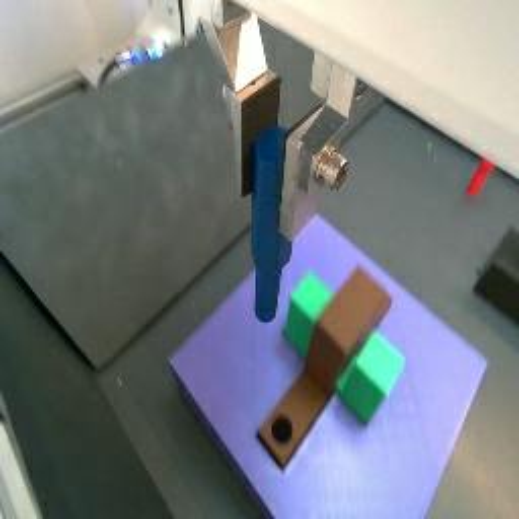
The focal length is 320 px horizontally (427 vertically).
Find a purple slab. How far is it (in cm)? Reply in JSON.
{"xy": [236, 367], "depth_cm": 31.2}
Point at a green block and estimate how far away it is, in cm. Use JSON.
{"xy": [309, 301], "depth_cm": 28.6}
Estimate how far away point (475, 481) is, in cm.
31.6
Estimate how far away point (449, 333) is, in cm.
33.5
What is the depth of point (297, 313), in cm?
29.2
